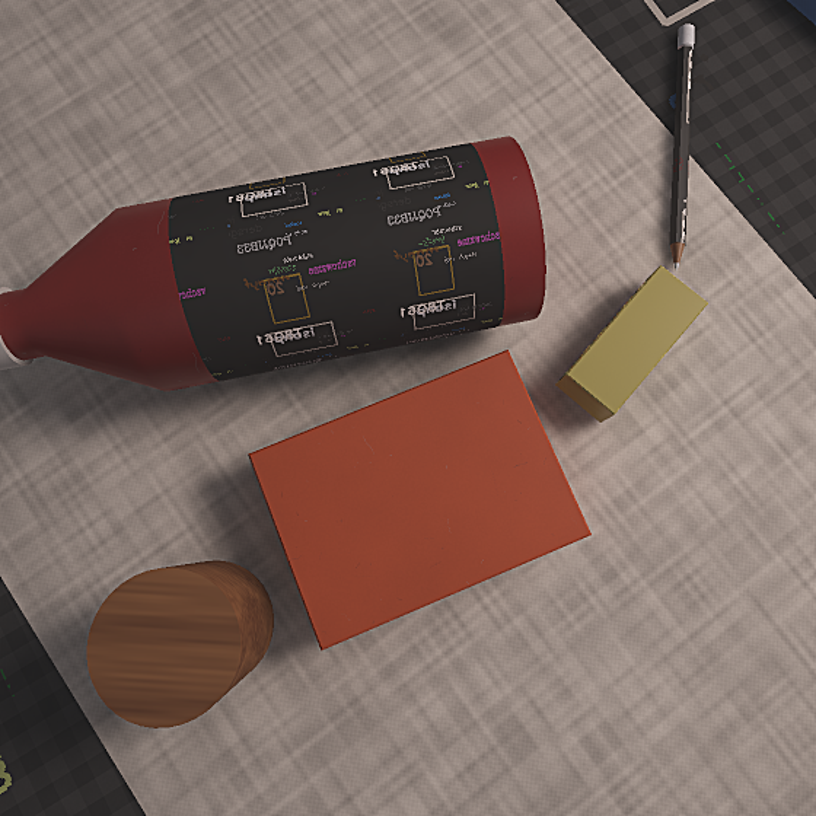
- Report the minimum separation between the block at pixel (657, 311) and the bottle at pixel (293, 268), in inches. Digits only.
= 1.0
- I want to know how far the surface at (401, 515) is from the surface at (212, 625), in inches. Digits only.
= 3.0
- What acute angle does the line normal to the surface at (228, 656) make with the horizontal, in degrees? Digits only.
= 90
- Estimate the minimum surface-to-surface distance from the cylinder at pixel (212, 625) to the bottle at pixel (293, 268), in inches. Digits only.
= 2.6
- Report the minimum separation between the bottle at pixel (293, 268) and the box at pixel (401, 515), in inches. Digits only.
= 0.4
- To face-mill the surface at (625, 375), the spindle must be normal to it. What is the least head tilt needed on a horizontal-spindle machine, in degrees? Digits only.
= 90
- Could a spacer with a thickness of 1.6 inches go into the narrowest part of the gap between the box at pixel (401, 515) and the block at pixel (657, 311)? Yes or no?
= No
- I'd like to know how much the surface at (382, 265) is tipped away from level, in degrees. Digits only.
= 28
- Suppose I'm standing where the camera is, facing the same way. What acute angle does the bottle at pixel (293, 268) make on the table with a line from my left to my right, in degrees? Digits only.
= 12
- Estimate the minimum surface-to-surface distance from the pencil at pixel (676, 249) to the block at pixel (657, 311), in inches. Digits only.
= 0.5
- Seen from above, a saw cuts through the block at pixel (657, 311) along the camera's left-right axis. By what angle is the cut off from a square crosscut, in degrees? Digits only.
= 40
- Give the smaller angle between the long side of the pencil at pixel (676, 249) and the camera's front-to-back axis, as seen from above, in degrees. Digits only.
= 4
